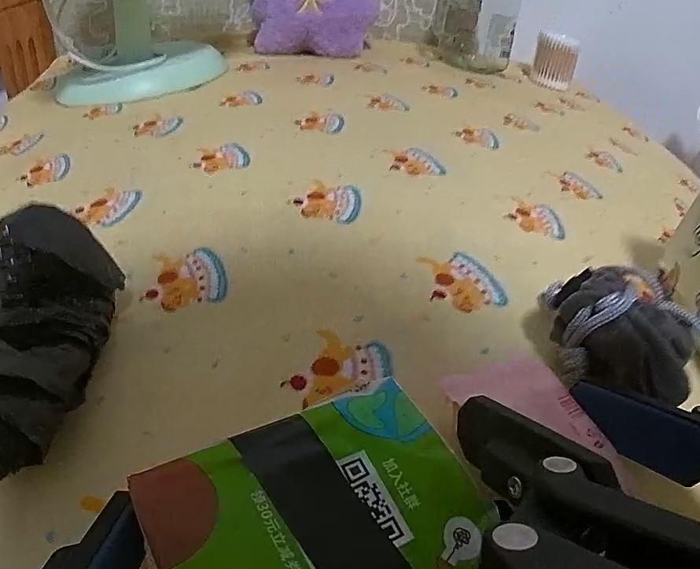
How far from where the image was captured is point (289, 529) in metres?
0.09

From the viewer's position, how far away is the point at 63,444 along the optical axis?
130 millimetres

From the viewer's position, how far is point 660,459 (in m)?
0.11

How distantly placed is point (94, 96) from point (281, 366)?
1.165 ft

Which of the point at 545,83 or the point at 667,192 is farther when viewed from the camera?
the point at 545,83

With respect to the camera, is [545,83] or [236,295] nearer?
[236,295]

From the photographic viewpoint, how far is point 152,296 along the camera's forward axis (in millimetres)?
186

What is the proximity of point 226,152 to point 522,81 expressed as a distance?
0.42m

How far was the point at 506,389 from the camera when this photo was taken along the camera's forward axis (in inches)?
5.83

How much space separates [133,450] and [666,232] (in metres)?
0.34

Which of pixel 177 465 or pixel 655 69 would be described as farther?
pixel 655 69

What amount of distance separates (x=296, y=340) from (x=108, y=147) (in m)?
0.22

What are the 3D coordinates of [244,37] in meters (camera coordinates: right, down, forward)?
(-0.124, -0.319, 0.549)

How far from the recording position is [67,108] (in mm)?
368

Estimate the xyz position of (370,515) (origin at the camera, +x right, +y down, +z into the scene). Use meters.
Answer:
(0.005, 0.048, 0.093)

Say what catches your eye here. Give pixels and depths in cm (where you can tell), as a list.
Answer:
- glass jar [480, 16]
- green tissue pack [303, 527]: 8.8 cm
- yellow cake-print cloth [303, 173]: 27.6 cm

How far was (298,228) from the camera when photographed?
9.06 inches

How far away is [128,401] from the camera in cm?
14.6
